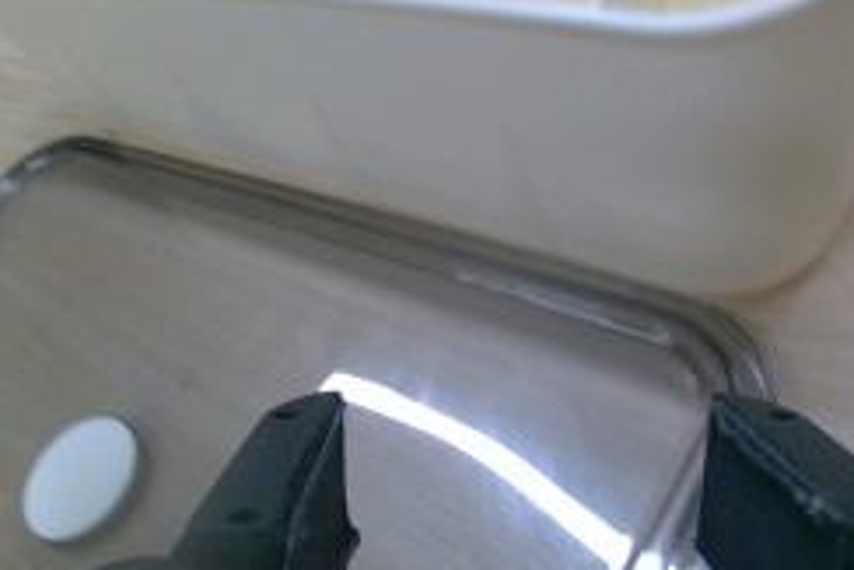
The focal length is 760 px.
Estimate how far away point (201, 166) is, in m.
0.261
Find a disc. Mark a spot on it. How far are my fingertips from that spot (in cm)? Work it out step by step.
Where the fingertips would meet: at (517, 445), depth ≈ 11.2 cm
Disc: at (78, 477), depth ≈ 20.0 cm
Ahead = object depth − fingertip depth = 20.0 − 11.2 = 8.8 cm
Right of the fingertips ≈ -10.9 cm
Down from the fingertips ≈ 1.4 cm
Total distance = √(ahead² + right² + down²) = √(8.8² + (-10.9)² + 1.4²) = 14.1 cm
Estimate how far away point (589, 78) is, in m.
0.126
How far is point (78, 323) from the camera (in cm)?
24.2
